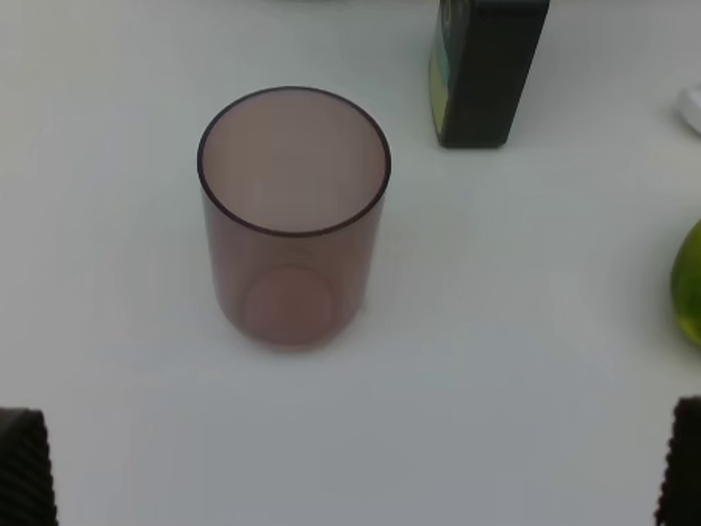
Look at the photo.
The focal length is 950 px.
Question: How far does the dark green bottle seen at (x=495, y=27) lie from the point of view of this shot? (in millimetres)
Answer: 429 millimetres

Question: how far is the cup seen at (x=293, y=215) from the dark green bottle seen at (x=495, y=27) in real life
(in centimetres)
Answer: 13 centimetres

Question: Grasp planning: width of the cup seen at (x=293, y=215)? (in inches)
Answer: 3 inches

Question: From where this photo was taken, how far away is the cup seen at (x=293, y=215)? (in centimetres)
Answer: 40 centimetres

